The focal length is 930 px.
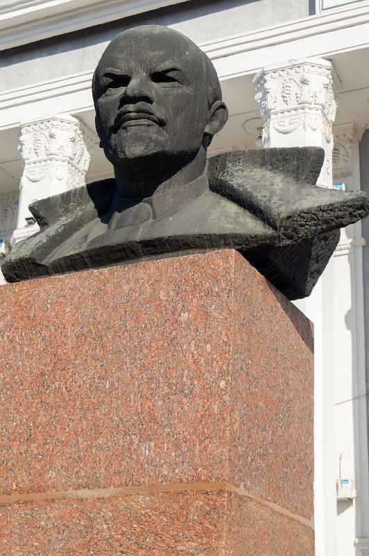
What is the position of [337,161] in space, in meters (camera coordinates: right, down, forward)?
(2.26, -1.72, 13.70)

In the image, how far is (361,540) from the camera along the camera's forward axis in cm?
1102

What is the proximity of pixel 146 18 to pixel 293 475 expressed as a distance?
11.3 metres

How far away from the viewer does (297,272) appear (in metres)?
2.99

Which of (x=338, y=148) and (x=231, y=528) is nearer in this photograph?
(x=231, y=528)

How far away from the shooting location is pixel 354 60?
38.8 ft

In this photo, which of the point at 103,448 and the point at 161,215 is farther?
the point at 161,215

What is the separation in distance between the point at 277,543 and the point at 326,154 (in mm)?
8886

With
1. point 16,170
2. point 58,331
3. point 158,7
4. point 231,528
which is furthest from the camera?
point 16,170

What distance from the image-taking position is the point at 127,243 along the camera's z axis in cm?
287

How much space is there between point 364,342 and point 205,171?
949cm

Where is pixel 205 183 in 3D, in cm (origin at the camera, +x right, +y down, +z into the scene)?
(7, -32, 311)

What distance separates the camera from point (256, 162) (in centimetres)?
311

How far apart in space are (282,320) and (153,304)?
0.48 meters

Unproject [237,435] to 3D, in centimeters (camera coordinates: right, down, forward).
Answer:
(14, 41, 245)

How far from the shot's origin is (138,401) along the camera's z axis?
2.54 meters

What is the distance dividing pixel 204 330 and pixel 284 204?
48 centimetres

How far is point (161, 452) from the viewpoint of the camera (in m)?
2.44

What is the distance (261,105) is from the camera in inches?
461

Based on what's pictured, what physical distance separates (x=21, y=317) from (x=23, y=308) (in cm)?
3

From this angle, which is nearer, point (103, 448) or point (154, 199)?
point (103, 448)

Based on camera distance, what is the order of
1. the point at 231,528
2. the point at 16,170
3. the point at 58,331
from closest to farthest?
the point at 231,528
the point at 58,331
the point at 16,170

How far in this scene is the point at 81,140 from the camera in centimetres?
1347
